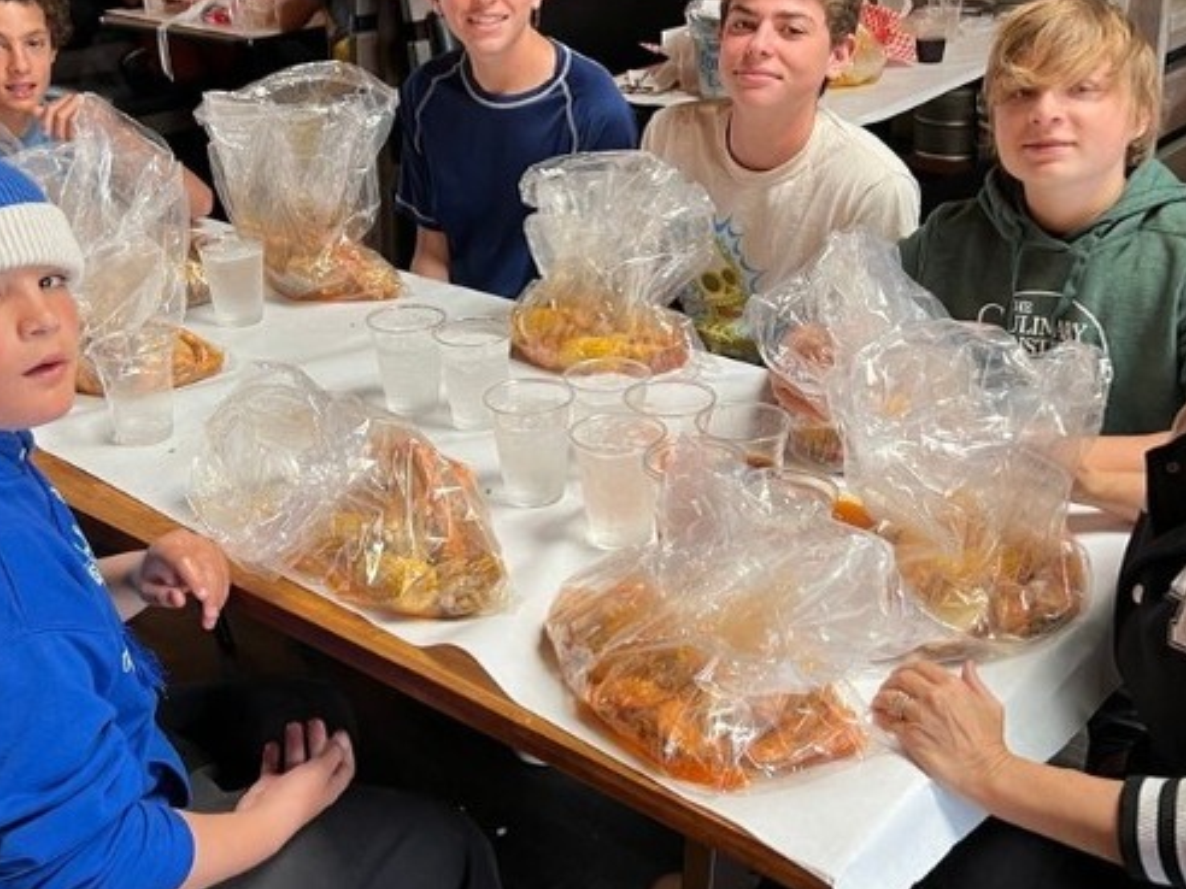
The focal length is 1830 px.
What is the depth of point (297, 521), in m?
1.738
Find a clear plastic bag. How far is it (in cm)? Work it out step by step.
Location: (734, 625)
Opposite edges: (565, 673), (897, 581)
Span in pixels = √((897 - 565)² + (673 - 581)²) = 345 px
Actual span ≈ 28.4 cm
Depth = focal length · actual span / span in pixels = 1830 · 28.4 / 345 = 150.6 cm
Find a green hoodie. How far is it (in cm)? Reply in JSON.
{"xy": [1083, 285], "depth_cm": 206.1}
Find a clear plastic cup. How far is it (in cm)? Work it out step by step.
Location: (615, 475)
Opposite edges: (613, 413), (620, 548)
Span in pixels = √((620 - 613)² + (548 - 413)²) = 135 px
Actual span ≈ 12.8 cm
Depth = focal length · actual span / span in pixels = 1830 · 12.8 / 135 = 173.5 cm
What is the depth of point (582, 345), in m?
2.070
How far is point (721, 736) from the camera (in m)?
1.467
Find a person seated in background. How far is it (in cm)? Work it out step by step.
Location: (1078, 227)
Opposite edges: (1040, 1), (1131, 516)
Span in pixels = √((1131 - 1040)² + (516 - 1)²) = 523 px
Actual span ≈ 58.7 cm
Depth = focal length · actual span / span in pixels = 1830 · 58.7 / 523 = 205.4 cm
